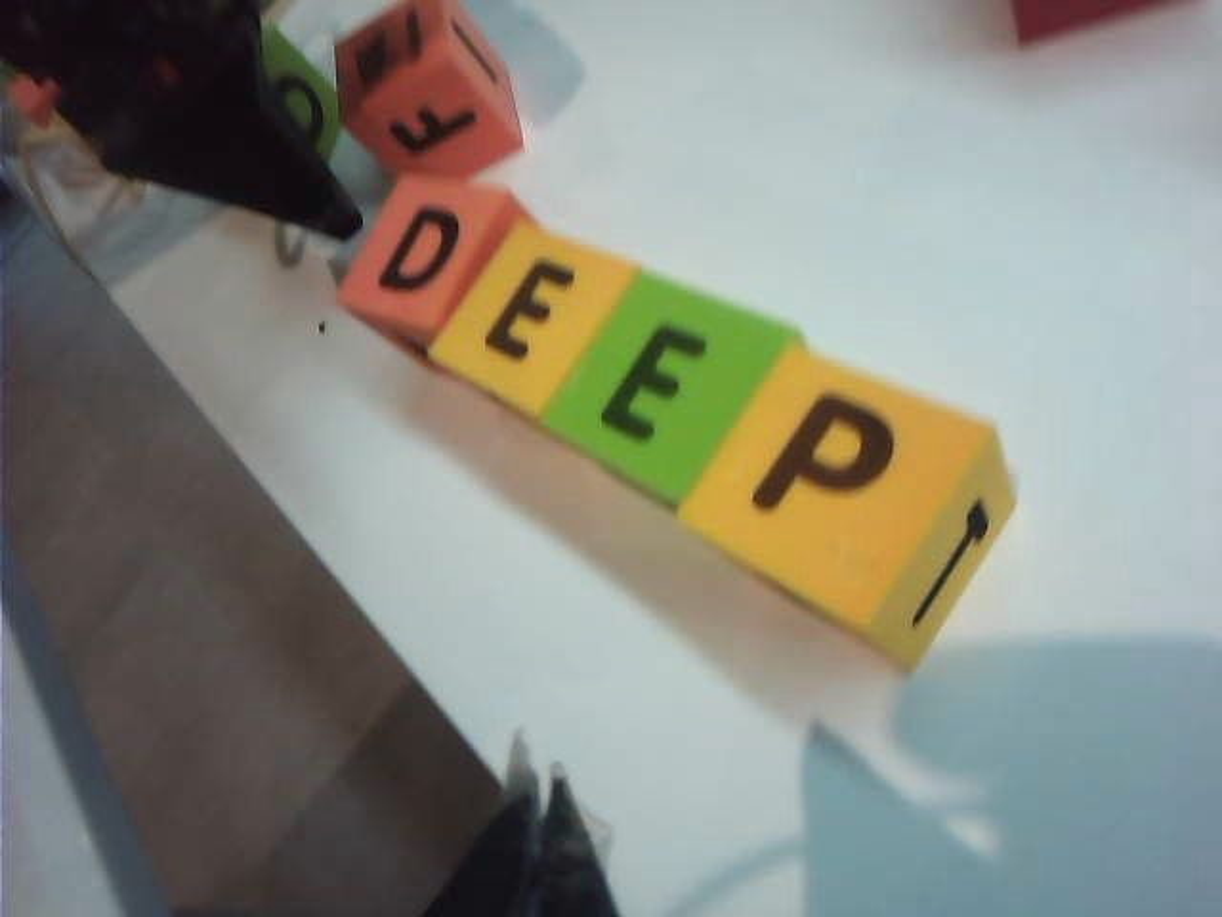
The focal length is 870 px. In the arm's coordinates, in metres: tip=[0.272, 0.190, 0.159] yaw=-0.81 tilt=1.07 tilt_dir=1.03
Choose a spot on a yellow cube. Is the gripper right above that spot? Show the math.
Yellow cube: pixel (863, 495)
Going straight down, the gripper lands at: (833, 851)
Offset right in the image ≈ 0.025 m
Offset up in the image ≈ 0.065 m
Image right, in the arm's axes = (cos(yaw), sin(yaw)) = (cos(-0.81), sin(-0.81)) = (0.689, -0.724)
Image up, in the arm's axes = (-sin(yaw), cos(yaw)) = (0.724, 0.689)
Move = offset right × image right + offset up × image up = 0.025 × (0.689, -0.724) + 0.065 × (0.724, 0.689) = (0.064, 0.027) m
New position = tip + move = (0.272, 0.190) + (0.064, 0.027) = (0.336, 0.217) m
Length of the move = √(0.064² + 0.027²) = 0.069 m
Lined up (within 0.02 m)? 0.069 ≥ 0.02, so no
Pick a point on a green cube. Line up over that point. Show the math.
Green cube: pixel (663, 383)
Going straight down, the gripper lands at: (833, 851)
Offset right in the image ≈ -0.020 m
Offset up in the image ≈ 0.102 m
Image right, in the arm's axes = (cos(yaw), sin(yaw)) = (cos(-0.81), sin(-0.81)) = (0.689, -0.724)
Image up, in the arm's axes = (-sin(yaw), cos(yaw)) = (0.724, 0.689)
Move = offset right × image right + offset up × image up = -0.020 × (0.689, -0.724) + 0.102 × (0.724, 0.689) = (0.060, 0.085) m
New position = tip + move = (0.272, 0.190) + (0.060, 0.085) = (0.332, 0.275) m
Length of the move = √(0.060² + 0.085²) = 0.104 m
Lined up to begin with (within 0.02 m)? 0.104 ≥ 0.02, so no
